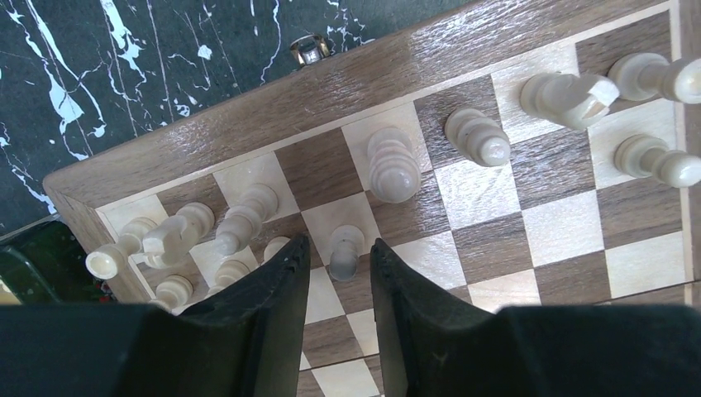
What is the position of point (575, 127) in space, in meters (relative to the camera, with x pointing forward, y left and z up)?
(0.107, -0.070, 0.022)

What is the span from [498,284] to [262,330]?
0.135m

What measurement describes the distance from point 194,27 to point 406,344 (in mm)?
161

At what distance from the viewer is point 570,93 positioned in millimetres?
107

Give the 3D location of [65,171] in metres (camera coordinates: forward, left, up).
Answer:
(0.164, 0.129, 0.014)

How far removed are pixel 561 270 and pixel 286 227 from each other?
0.419ft

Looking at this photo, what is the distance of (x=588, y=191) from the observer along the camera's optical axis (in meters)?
0.148

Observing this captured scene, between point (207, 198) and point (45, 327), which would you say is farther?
point (207, 198)

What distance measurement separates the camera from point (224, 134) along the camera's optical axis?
15.1 centimetres

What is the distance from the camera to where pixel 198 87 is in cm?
17.0

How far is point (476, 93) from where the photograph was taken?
13.8 centimetres

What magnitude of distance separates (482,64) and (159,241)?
13.7 cm

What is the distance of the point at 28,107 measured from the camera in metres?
0.180

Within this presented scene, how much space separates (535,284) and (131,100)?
0.213 m

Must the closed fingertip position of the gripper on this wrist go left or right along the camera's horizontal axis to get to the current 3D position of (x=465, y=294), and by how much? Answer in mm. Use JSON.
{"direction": "right", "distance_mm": 60}

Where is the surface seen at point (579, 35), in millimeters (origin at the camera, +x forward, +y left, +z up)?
(128, -85, 60)

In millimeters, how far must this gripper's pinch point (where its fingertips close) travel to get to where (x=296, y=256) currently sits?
36

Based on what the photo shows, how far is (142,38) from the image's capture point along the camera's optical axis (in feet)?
0.535

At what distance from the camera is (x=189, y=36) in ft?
0.530

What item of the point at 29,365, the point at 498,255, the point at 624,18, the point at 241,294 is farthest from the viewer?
the point at 498,255

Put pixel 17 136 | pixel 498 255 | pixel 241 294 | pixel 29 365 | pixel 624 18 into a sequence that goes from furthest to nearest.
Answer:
pixel 17 136 → pixel 498 255 → pixel 624 18 → pixel 241 294 → pixel 29 365

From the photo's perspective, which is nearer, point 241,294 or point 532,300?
point 241,294

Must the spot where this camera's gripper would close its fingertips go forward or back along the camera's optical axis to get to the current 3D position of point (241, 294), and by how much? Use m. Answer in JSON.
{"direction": "back", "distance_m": 0.065}

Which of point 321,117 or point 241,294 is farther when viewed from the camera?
point 321,117

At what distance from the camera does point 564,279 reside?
0.163 metres

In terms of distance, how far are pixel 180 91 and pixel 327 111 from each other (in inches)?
3.09

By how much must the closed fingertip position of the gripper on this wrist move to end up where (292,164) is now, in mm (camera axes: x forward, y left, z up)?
(5, 20, 34)
